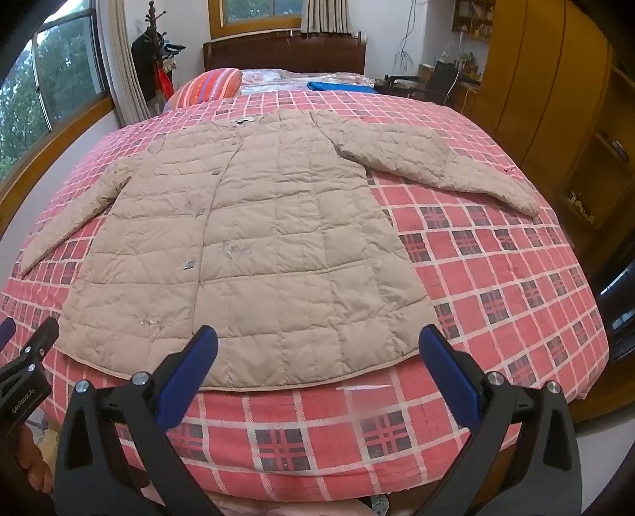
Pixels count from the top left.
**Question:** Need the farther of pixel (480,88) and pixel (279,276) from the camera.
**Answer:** Of the two, pixel (480,88) and pixel (279,276), the farther is pixel (480,88).

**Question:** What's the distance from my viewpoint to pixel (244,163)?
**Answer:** The range from the camera to pixel (244,163) is 372 millimeters.

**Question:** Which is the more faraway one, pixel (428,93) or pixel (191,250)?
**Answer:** Of pixel (428,93) and pixel (191,250), the more remote from the camera is pixel (428,93).

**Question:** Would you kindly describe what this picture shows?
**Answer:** A quilted beige jacket is spread out on a bed with a red checked sheet in a bedroom, with black and blue gripper jaws visible in the foreground.

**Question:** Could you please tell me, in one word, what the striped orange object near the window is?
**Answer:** Pillow

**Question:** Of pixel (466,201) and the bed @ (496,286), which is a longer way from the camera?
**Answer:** Measured from the camera, the farther of pixel (466,201) and the bed @ (496,286) is pixel (466,201).

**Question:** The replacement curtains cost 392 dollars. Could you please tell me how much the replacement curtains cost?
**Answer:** 392 dollars

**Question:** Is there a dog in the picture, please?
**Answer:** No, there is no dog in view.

